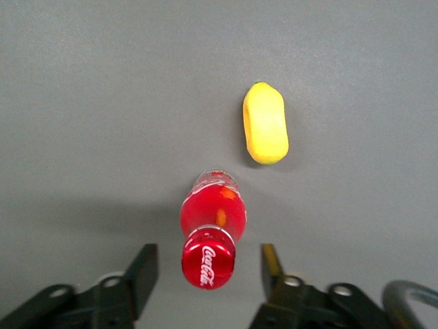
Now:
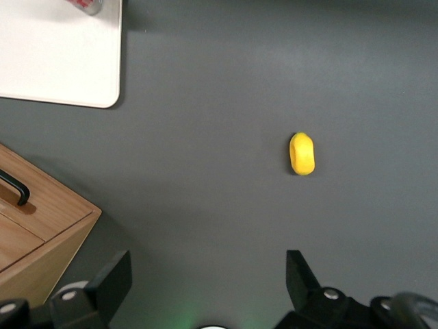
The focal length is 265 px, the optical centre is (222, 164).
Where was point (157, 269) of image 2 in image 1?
out of view
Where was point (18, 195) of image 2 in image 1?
out of view
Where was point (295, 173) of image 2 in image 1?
[254, 163]
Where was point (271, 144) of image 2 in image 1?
[210, 108]
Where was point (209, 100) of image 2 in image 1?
[92, 26]
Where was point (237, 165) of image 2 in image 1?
[148, 148]
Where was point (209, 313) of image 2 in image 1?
out of view
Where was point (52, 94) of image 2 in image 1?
out of view
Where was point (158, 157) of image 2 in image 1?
[1, 133]
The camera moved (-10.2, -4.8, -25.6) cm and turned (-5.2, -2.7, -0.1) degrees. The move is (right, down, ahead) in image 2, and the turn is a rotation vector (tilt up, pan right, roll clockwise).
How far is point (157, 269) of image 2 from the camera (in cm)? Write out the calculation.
Match in image 1: out of view, so can't triangulate
Depth by eye ≈ 61.7 cm
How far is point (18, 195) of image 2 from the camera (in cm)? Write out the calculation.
Match in image 1: out of view, so can't triangulate
Depth by eye ≈ 46.9 cm
